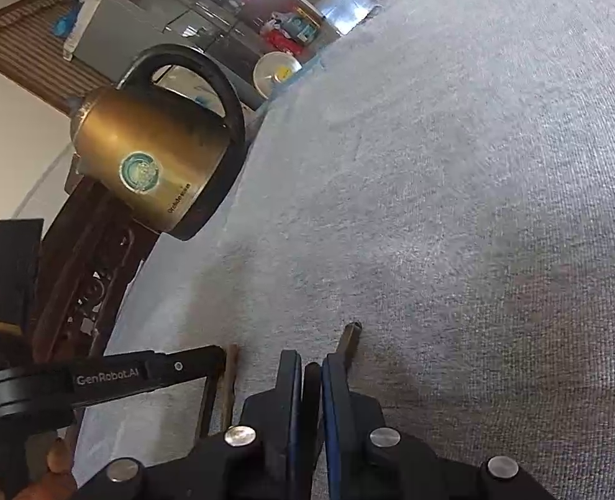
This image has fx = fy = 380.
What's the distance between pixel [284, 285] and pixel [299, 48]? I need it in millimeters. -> 3913mm
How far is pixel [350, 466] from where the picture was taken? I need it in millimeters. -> 72mm
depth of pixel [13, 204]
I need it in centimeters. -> 155.1cm
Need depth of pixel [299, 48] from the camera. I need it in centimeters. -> 352.7cm
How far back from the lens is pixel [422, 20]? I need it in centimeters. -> 26.2cm
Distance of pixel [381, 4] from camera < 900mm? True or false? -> true
